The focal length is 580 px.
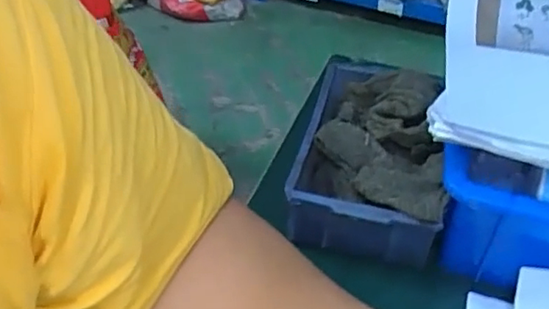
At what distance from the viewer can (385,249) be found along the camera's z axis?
359mm

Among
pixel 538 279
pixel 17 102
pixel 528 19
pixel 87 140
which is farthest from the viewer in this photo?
pixel 528 19

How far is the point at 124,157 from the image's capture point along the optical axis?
0.207 m

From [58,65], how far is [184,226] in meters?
0.110

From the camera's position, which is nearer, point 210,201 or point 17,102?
point 17,102

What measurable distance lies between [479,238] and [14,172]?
26.3cm

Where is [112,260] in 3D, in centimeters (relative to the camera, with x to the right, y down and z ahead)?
(-5.8, 3.8, 20.6)

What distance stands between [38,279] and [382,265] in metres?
0.236

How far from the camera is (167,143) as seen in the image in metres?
0.235

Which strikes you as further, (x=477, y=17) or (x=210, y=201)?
(x=477, y=17)

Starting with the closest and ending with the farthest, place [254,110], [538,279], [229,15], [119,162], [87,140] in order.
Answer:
[87,140] < [119,162] < [538,279] < [254,110] < [229,15]

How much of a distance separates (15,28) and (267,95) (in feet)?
5.526

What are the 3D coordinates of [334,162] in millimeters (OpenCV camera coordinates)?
(41, 6, 390)

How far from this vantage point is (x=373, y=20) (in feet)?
6.112

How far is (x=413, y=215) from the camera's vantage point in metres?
0.326

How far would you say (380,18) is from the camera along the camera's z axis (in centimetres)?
184.9

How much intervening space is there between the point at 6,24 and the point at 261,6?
6.470 ft

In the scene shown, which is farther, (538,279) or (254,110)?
(254,110)

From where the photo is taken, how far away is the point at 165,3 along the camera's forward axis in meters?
2.026

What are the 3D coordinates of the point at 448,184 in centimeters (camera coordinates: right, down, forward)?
(9.5, 1.6, 31.6)

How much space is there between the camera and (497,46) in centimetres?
38.0

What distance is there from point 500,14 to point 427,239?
175 millimetres

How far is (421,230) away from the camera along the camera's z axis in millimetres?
334
